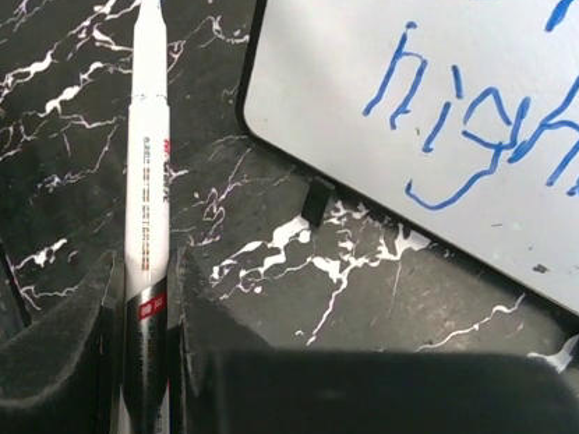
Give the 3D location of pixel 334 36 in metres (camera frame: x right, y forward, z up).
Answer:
(0.020, 0.298, 0.087)

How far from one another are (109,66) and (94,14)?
0.143 feet

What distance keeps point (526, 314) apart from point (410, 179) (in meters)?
0.105

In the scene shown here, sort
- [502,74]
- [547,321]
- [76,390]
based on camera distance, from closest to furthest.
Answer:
1. [76,390]
2. [502,74]
3. [547,321]

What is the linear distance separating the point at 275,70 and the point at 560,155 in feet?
0.462

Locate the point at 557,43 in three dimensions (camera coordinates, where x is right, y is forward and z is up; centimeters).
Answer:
(10.3, 25.5, 6.8)

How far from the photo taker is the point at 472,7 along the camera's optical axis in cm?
26.1

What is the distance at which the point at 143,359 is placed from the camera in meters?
0.122

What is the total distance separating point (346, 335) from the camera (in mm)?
369

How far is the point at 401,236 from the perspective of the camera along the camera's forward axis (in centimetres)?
37.6

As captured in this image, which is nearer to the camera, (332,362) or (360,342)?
(332,362)

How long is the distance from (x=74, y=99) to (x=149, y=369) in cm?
32.9

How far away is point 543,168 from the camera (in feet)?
0.956

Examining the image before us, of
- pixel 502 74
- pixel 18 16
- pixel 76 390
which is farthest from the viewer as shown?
pixel 18 16

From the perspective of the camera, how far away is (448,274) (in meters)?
0.370

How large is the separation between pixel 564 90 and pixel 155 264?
0.202m

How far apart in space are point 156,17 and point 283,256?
0.816 feet

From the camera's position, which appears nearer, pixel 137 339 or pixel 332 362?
pixel 332 362

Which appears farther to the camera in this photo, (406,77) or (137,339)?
(406,77)

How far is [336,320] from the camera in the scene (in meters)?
0.370

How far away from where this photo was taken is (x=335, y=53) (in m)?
0.305

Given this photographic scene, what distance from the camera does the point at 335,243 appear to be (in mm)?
378

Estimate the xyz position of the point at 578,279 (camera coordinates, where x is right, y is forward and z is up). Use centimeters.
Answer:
(13.6, 31.9, -3.0)
